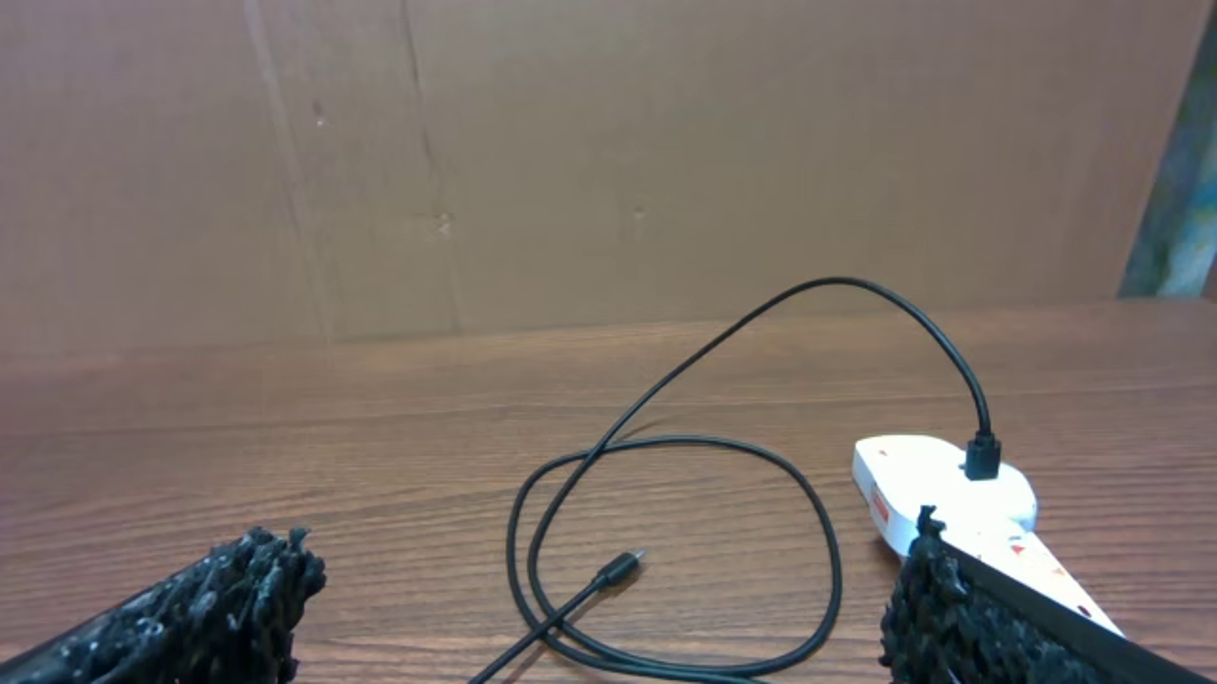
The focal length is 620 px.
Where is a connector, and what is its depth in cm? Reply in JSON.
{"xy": [982, 462], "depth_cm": 28.5}
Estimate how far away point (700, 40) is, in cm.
52.5
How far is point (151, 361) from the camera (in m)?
0.65
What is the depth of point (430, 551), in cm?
36.0
